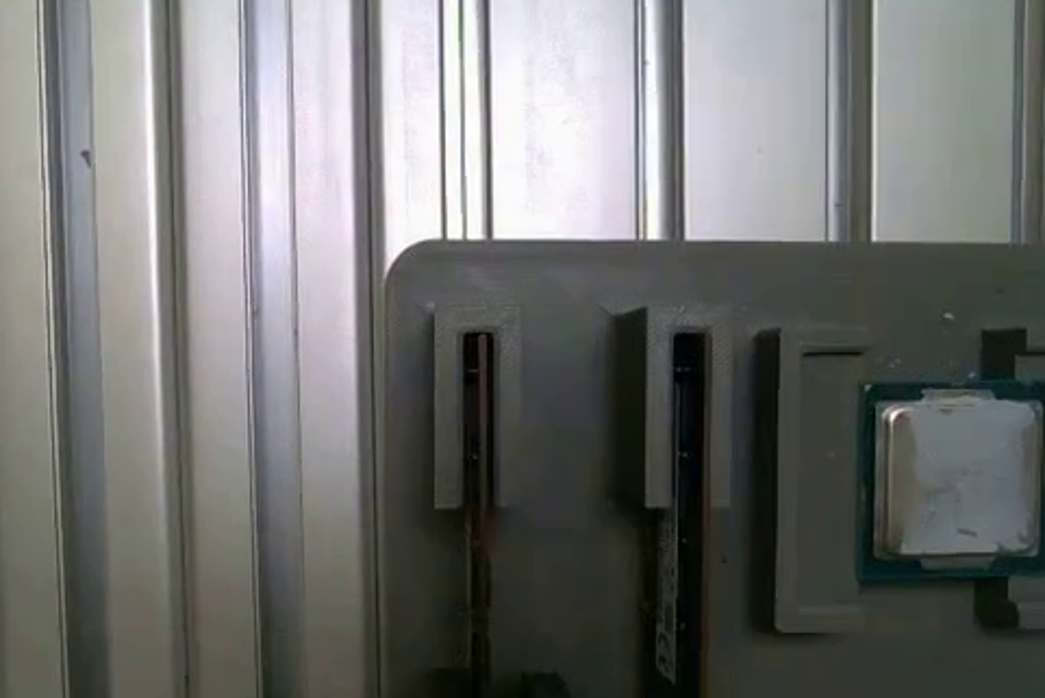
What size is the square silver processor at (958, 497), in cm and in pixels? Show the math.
Real size ~ 3.2 cm
Edges: (957, 562), (961, 390)
Size in pixels = sqrt((961 - 957)**2 + (562 - 390)**2) = 172 px
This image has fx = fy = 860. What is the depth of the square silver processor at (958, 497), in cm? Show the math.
Depth = focal length * real size / size in pixels = 860 * 3.2 / 172 = 16.0 cm
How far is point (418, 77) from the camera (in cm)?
17.2
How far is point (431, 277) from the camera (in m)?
0.165
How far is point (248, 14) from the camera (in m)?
0.170
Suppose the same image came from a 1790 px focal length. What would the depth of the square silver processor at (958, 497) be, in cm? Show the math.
Depth = focal length * real size / size in pixels = 1790 * 3.2 / 172 = 33.3 cm
